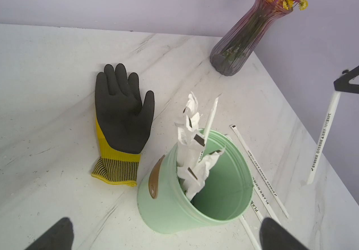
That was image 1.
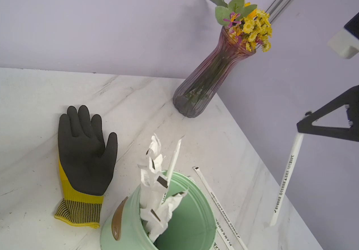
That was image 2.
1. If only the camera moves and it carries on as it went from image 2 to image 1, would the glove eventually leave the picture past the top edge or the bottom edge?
the top edge
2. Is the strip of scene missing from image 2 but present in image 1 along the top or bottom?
bottom
